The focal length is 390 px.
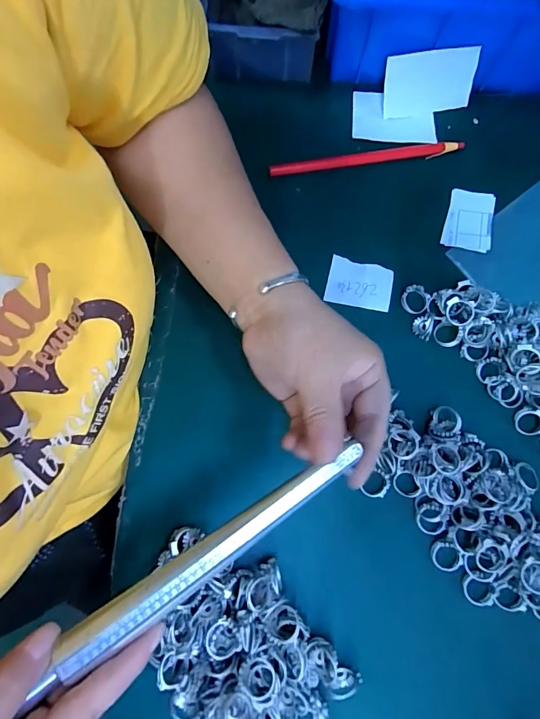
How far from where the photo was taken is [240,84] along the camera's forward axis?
33.4cm

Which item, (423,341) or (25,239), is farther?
(423,341)

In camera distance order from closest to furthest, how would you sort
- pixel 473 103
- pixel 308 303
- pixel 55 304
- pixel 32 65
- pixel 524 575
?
pixel 32 65 < pixel 55 304 < pixel 308 303 < pixel 524 575 < pixel 473 103

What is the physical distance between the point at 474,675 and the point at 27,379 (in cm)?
34.8

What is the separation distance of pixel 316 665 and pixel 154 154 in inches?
13.78

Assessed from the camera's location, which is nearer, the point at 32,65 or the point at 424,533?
the point at 32,65

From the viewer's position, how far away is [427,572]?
0.968 feet

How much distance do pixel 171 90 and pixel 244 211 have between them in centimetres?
7.8

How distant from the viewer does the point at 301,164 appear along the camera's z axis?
12.65 inches

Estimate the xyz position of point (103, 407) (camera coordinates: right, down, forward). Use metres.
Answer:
(-0.090, 0.025, 0.215)

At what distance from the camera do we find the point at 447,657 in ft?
0.963

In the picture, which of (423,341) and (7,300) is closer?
(7,300)

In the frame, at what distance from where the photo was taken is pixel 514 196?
0.321 meters

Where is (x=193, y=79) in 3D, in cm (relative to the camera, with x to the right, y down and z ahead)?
(-4.5, -16.5, 21.8)

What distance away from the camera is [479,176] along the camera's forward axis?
1.054 ft

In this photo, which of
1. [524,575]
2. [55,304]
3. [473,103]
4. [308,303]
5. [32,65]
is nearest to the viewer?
[32,65]

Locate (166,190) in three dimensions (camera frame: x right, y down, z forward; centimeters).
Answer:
(-6.9, -11.3, 25.1)

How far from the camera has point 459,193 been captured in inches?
12.71

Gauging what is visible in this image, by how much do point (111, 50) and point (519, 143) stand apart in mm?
334

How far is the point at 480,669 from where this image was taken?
0.290 meters

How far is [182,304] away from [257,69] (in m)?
0.217

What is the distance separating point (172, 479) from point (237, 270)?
6.32 inches

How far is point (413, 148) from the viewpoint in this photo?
32.5 cm
